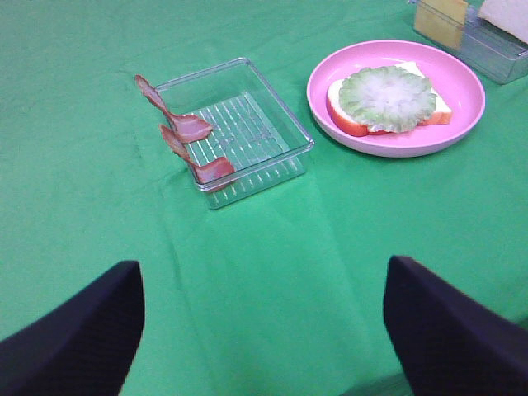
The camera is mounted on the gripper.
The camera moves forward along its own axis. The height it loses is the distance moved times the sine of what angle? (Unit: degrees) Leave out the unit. 52
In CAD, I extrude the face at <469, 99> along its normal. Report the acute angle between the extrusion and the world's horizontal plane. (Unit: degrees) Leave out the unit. 45
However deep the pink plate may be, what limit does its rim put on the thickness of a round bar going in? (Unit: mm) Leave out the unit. 193
